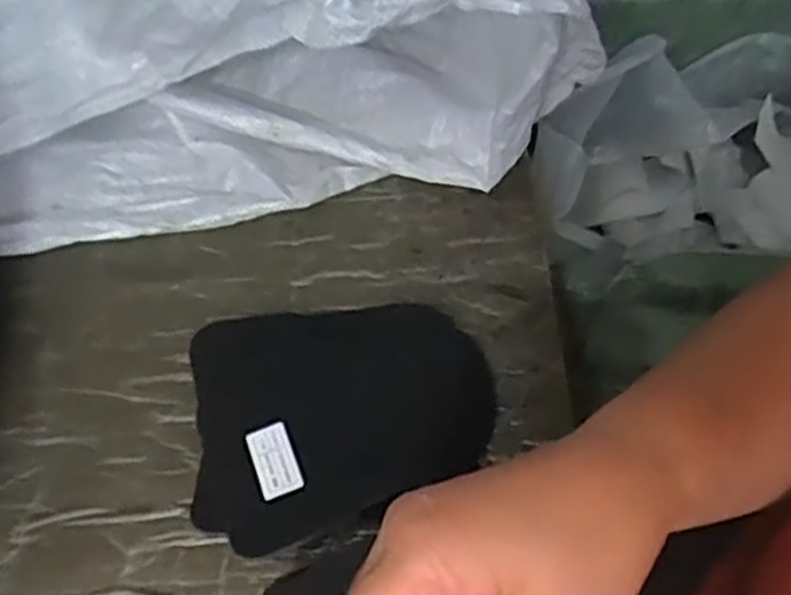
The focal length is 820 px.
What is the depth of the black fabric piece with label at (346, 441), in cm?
45.2
